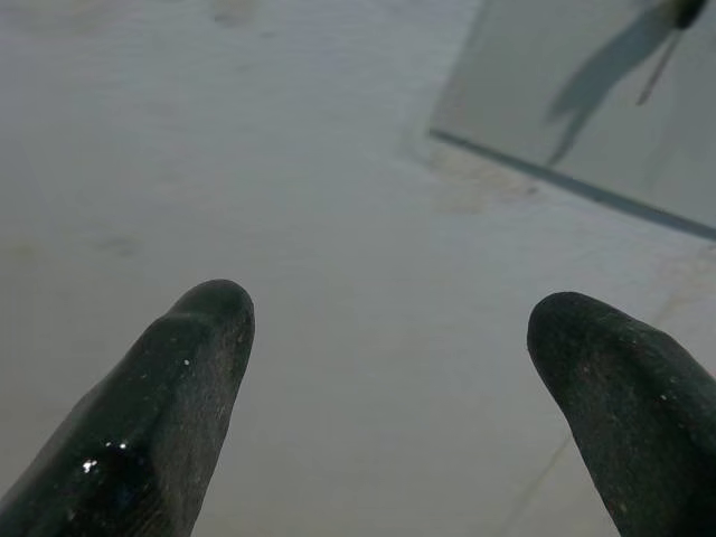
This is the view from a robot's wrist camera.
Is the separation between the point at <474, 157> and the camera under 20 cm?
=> No
